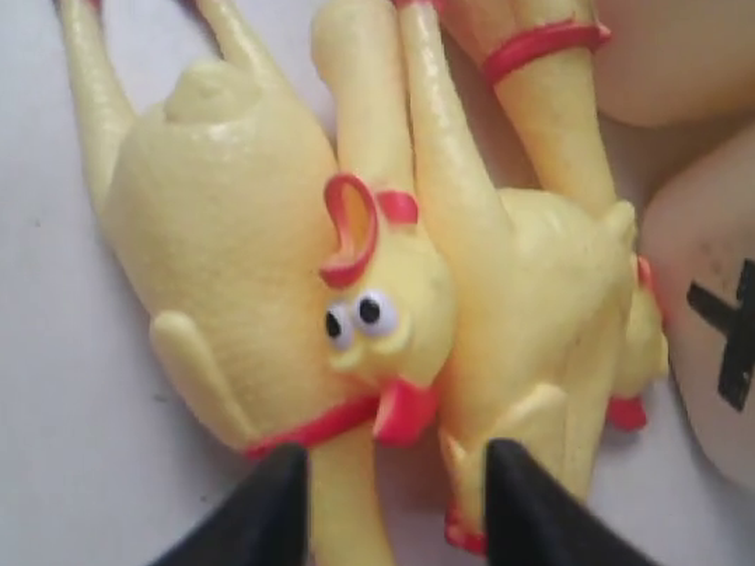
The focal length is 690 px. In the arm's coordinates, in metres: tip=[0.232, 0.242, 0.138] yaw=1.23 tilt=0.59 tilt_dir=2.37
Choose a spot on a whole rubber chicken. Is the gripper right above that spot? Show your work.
Whole rubber chicken: pixel (208, 182)
Where the gripper would land: (279, 454)
Error right in the image: about -0.033 m
Error up in the image: about 0.078 m
Image right, in the arm's axes = (cos(yaw), sin(yaw)) = (cos(1.23), sin(1.23)) = (0.334, 0.942)
Image up, in the arm's axes = (-sin(yaw), cos(yaw)) = (-0.942, 0.334)
Move = error right * image right + error up * image up = -0.033 * (0.334, 0.942) + 0.078 * (-0.942, 0.334) = (-0.084, -0.005) m
New position = tip + move = (0.232, 0.242) + (-0.084, -0.005) = (0.148, 0.237) m
Length of the move = sqrt((-0.084)^2 + (-0.005)^2) = 0.084 m
Lined up (within 0.02 m)? 0.084 >= 0.02, so no
